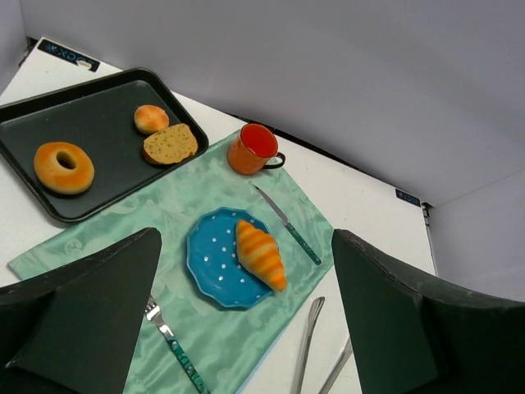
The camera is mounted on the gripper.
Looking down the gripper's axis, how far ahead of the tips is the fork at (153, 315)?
approximately 10.1 centimetres
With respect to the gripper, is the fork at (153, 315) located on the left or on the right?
left
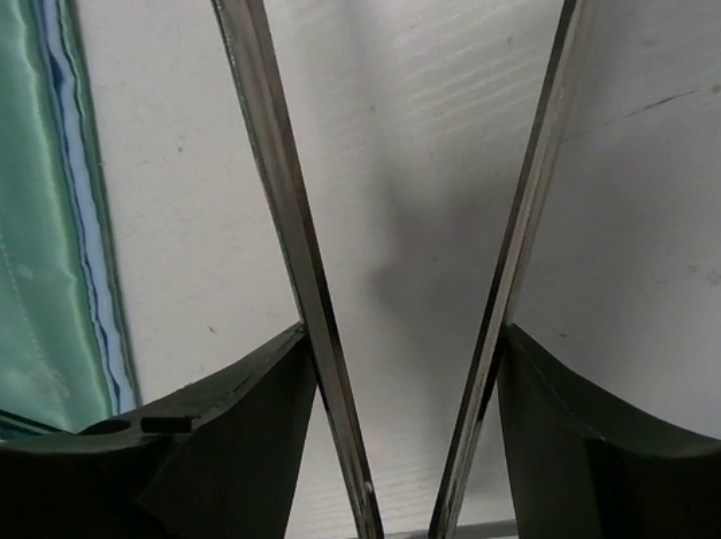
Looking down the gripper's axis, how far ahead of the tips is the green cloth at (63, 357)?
approximately 2.8 centimetres
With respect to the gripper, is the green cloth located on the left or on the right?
left
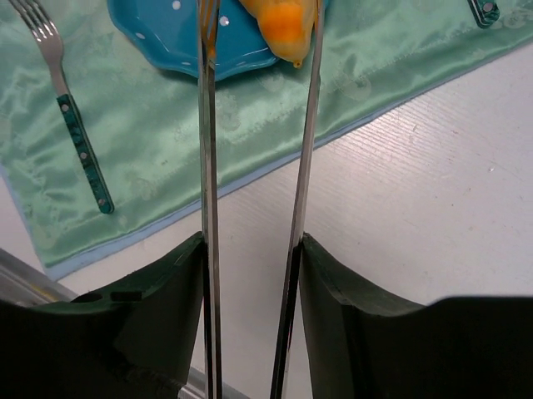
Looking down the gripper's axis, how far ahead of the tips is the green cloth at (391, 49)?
approximately 16.5 centimetres
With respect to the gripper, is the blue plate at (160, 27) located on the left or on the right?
left
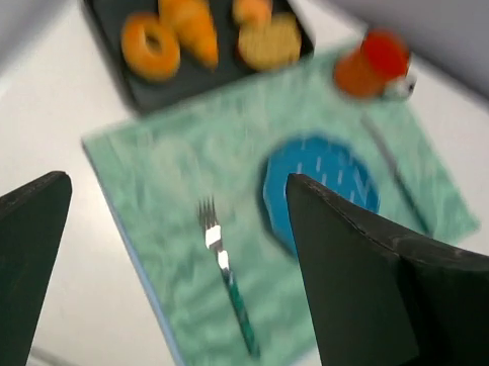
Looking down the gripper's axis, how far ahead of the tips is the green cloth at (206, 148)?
approximately 26.9 centimetres
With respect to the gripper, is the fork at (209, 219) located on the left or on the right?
right
